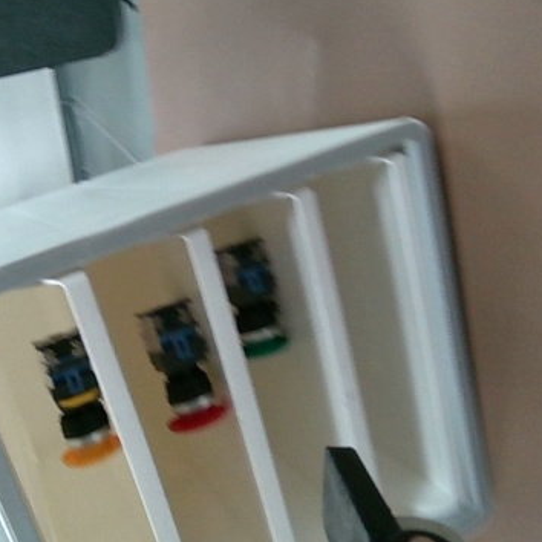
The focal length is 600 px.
how far in front of the tool tip is the button located at x=83, y=409, along the approach
Answer: 18.0cm.
which way to nudge the arm for the button located at x=83, y=409, left or right
Answer: Left.
